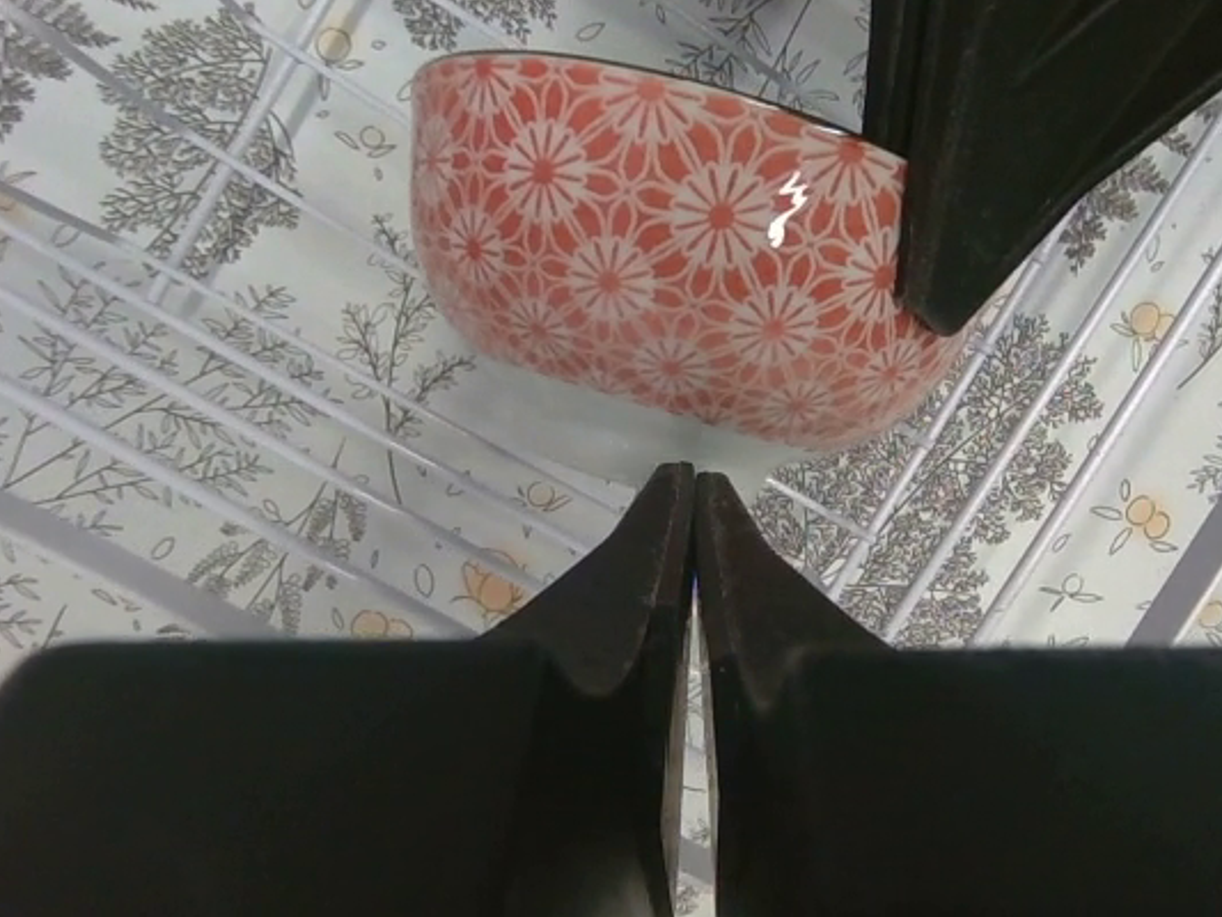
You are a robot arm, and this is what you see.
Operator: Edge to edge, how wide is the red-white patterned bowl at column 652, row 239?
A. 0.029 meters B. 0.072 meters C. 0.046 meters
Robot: C
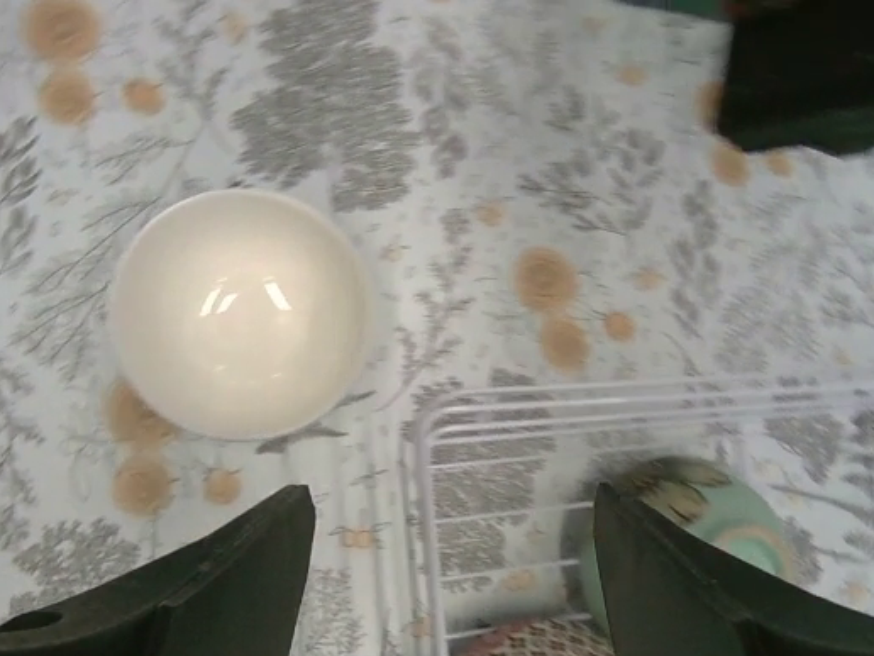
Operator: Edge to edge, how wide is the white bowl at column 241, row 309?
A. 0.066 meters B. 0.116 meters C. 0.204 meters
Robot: B
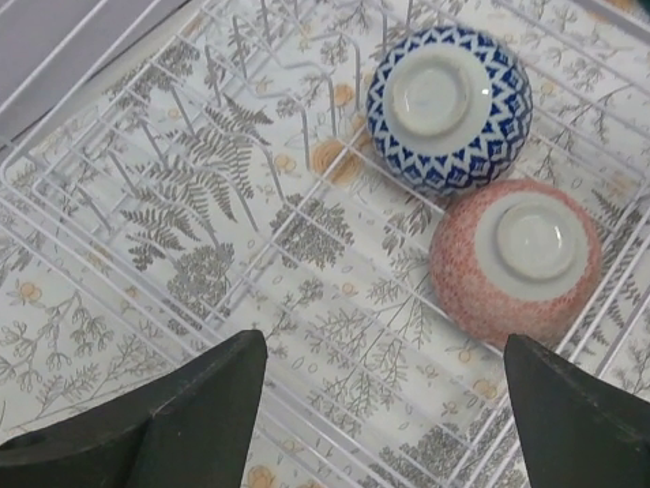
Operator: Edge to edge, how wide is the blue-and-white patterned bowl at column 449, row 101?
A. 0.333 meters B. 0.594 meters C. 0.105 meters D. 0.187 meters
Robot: C
